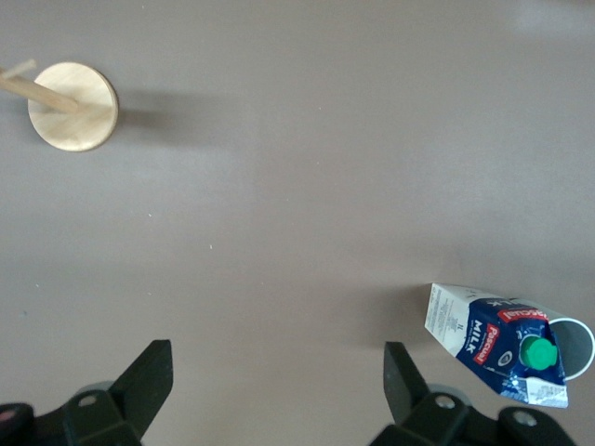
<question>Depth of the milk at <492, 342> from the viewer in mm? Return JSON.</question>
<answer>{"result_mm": 385}</answer>
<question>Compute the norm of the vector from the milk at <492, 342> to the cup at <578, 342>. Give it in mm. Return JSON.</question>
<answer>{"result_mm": 183}</answer>
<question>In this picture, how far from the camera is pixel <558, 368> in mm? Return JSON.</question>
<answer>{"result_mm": 353}</answer>
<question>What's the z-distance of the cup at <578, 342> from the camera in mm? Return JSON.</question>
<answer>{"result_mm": 470}</answer>
